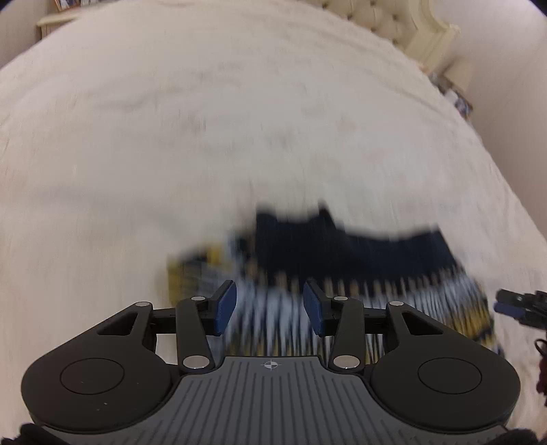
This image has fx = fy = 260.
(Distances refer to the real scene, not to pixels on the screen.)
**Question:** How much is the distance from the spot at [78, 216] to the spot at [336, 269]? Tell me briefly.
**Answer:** 253 millimeters

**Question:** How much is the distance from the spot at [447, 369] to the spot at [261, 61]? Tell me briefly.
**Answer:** 581 millimeters

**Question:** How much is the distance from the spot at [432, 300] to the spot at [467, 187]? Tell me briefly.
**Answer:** 424 millimeters

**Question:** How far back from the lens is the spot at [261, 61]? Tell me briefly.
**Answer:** It's 467 millimeters away.

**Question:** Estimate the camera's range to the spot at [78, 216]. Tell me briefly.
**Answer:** The spot at [78, 216] sits about 184 millimeters away.

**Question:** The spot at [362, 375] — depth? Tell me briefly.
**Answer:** 56 millimeters from the camera.

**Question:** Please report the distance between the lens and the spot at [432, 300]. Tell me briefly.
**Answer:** 265 millimeters or so.

